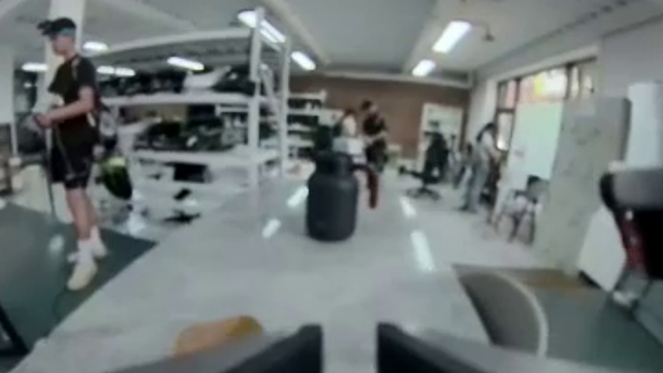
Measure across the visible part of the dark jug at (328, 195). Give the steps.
Real size: about 11.8 cm
Endpoints: (308, 194), (357, 198)
Apparent size = sqrt((357 - 308)^2 + (198 - 194)^2) = 49 px
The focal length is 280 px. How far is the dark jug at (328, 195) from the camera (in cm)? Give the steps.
Depth = focal length * real size / apparent size = 280 * 11.8 / 49 = 67.4 cm
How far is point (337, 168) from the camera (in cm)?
64.5
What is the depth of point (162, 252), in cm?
54.1
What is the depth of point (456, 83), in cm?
557.9
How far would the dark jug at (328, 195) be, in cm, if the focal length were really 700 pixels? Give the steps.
Depth = focal length * real size / apparent size = 700 * 11.8 / 49 = 168.6 cm
